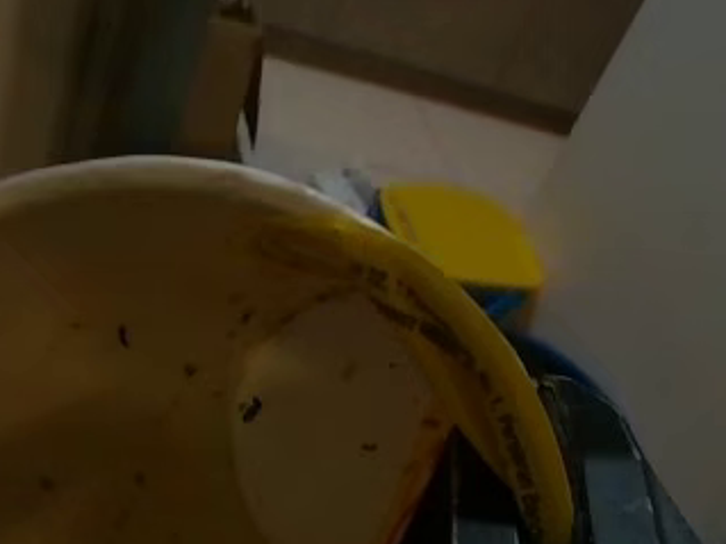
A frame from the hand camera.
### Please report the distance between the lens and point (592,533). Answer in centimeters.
about 7 centimeters

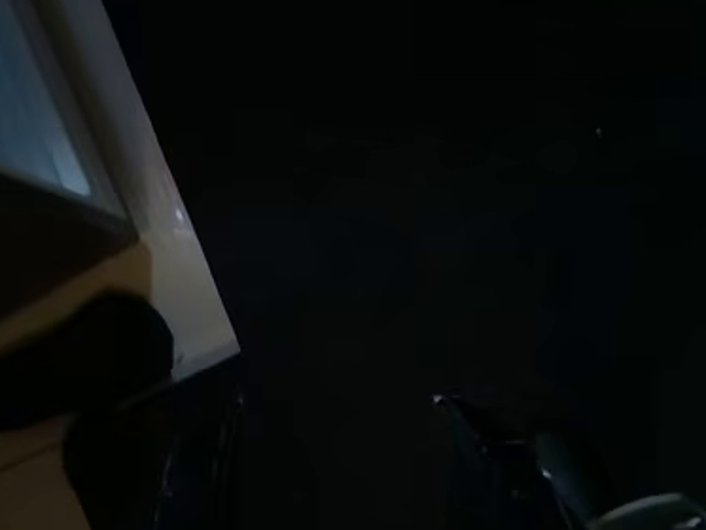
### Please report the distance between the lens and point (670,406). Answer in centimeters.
about 64 centimeters

